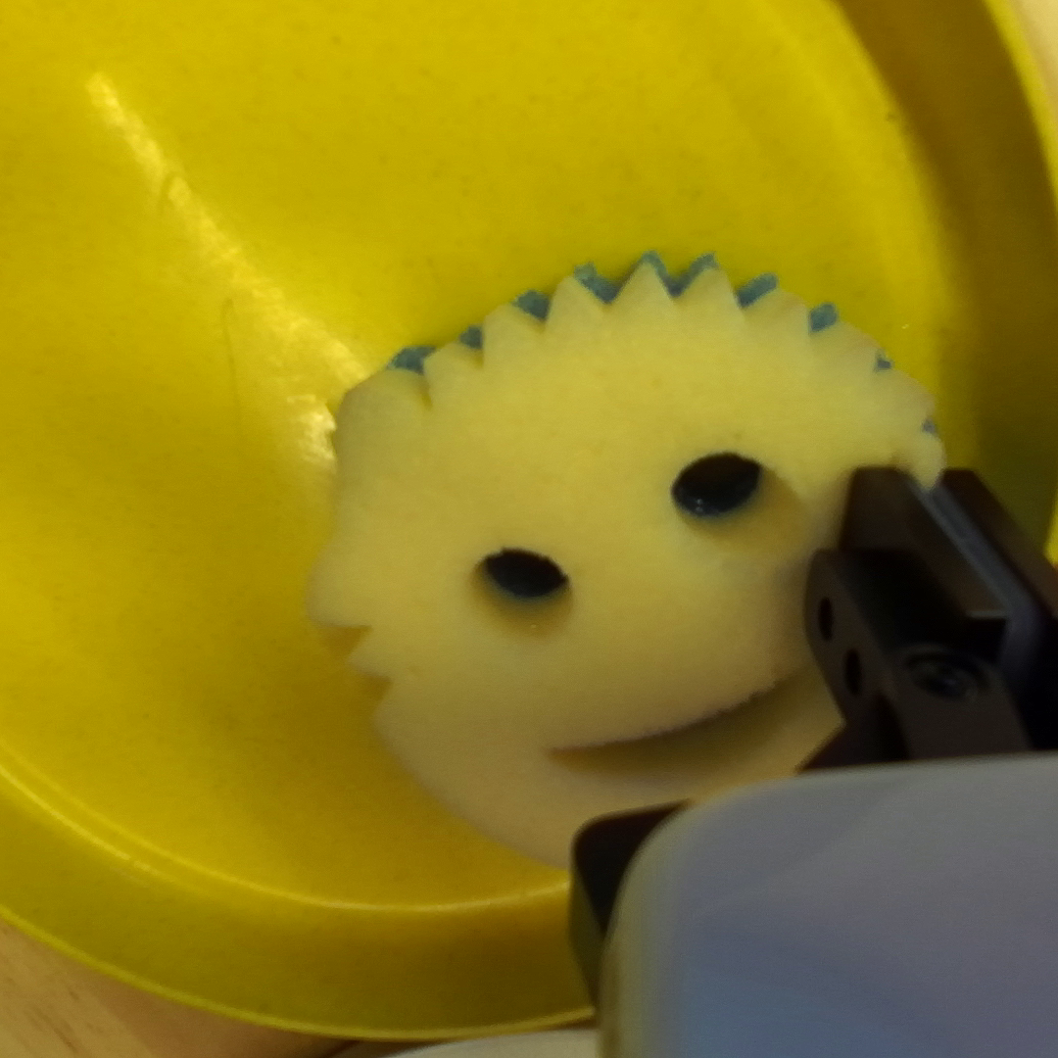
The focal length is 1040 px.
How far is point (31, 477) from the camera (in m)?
0.213
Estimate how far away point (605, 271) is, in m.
0.186
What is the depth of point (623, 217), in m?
0.183
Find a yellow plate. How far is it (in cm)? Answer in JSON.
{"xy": [46, 233], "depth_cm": 19.6}
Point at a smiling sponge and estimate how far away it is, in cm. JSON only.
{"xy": [601, 456], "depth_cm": 15.5}
